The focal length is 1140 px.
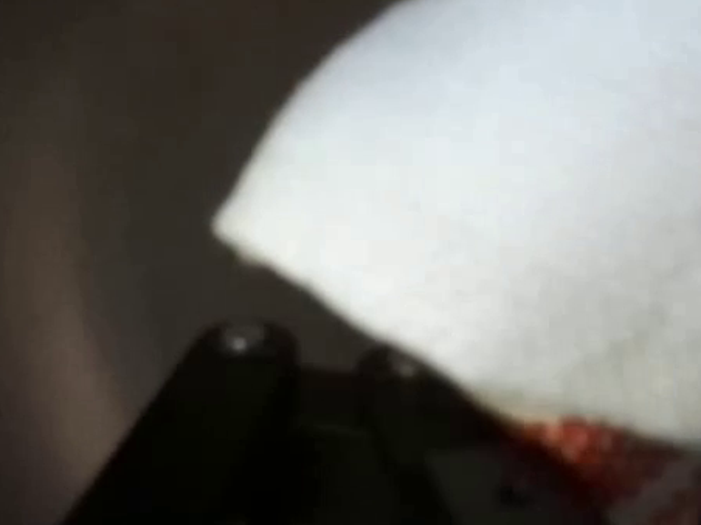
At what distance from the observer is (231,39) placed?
0.605ft

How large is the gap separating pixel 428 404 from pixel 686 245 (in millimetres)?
33

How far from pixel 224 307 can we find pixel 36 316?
0.03 metres

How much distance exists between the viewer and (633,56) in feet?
0.37

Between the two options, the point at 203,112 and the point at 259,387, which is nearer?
the point at 259,387

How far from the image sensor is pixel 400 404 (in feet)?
0.42

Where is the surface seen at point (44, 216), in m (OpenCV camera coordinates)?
(-0.053, -0.008, 0.199)

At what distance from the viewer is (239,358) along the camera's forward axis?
0.13m

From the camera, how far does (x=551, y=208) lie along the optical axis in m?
0.12

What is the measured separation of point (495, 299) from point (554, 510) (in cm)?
2.4

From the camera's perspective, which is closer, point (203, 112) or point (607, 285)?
point (607, 285)

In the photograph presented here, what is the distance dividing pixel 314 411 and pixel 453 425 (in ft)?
0.06

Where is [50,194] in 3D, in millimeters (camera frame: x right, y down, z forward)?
(-52, -12, 198)

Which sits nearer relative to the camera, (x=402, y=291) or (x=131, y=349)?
(x=402, y=291)

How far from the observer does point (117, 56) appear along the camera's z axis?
0.620 feet

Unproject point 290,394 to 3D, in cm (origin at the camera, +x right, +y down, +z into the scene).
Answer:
(-0.7, 1.5, 13.1)

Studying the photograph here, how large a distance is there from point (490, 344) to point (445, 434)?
0.42 inches

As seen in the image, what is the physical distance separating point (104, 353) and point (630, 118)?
12.7cm

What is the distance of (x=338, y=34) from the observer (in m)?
0.18

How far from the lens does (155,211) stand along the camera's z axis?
20.3 centimetres

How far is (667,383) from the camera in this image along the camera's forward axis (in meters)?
0.12
